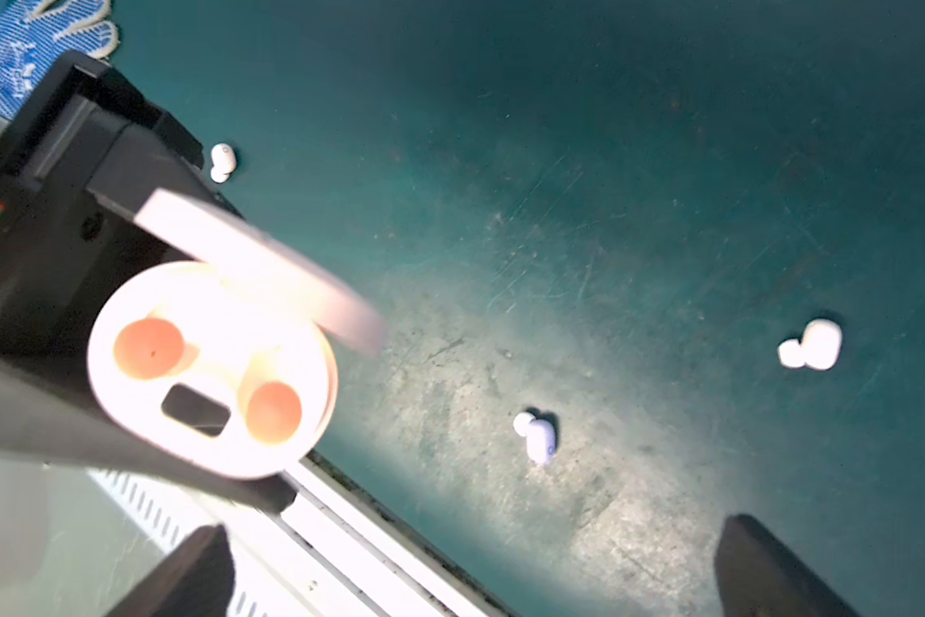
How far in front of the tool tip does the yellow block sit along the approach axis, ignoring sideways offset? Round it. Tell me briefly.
I can't find the yellow block in this picture.
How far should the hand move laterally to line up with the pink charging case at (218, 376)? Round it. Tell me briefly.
Estimate: 5 centimeters left.
